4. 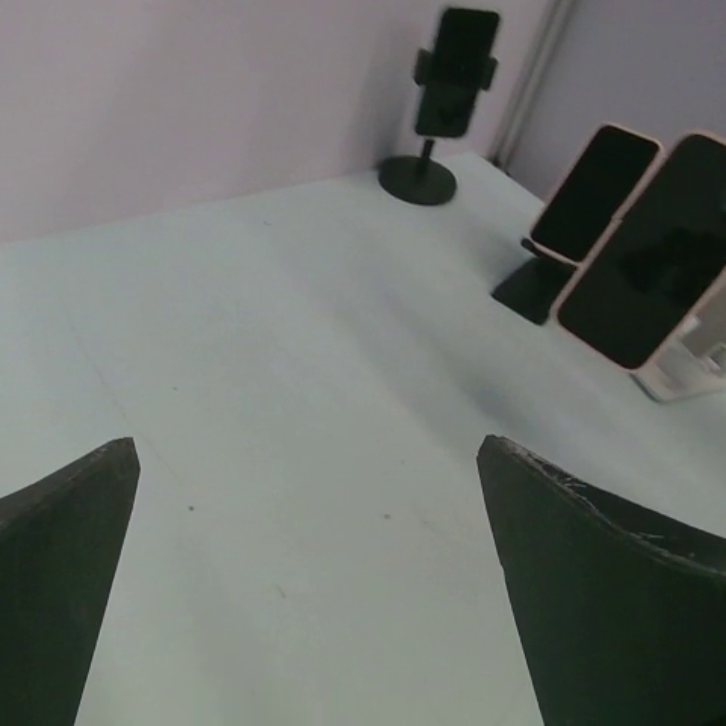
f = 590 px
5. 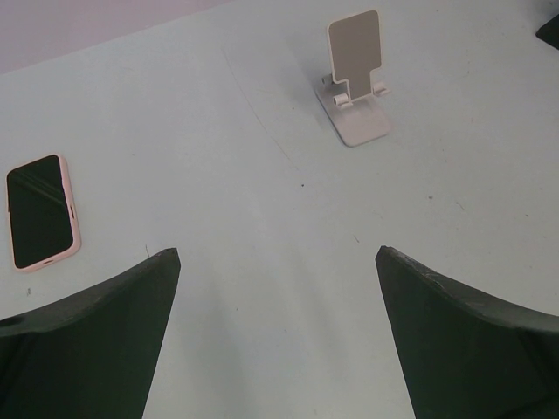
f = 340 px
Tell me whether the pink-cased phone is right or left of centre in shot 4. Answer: right
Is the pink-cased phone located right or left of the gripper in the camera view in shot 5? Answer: left
